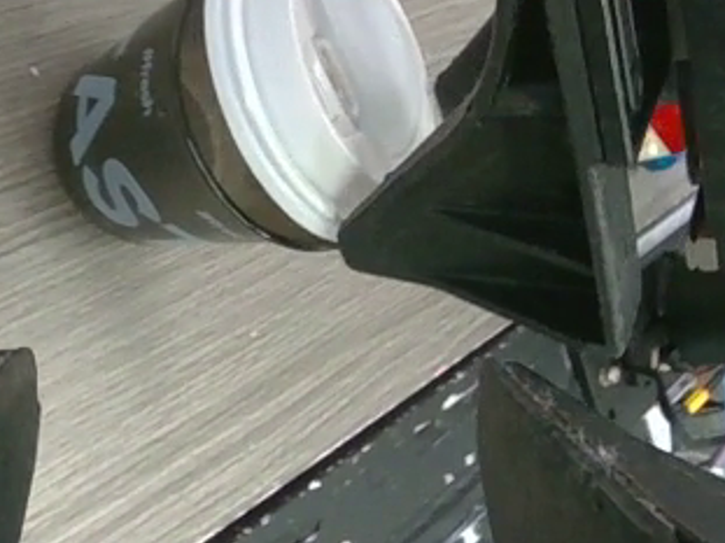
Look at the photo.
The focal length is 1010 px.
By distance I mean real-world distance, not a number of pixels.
### What's the spatial distance between pixel (180, 189) and pixel (350, 145)?
around 5.2cm

### Distance between pixel (679, 64) and pixel (714, 285) please
around 37.7cm

### What's the depth to pixel (679, 64)?
around 19.4cm

### Straight-line distance, pixel (586, 168) to pixel (50, 50)?
around 20.6cm

### Depth to pixel (714, 285), please.
around 54.7cm

### Which is further off, pixel (50, 50) or pixel (350, 145)?
pixel (50, 50)

### Estimate how far from the lens pixel (180, 189) is.
around 27.8cm

### Need depth of pixel (586, 168) from the camera.
around 19.3cm

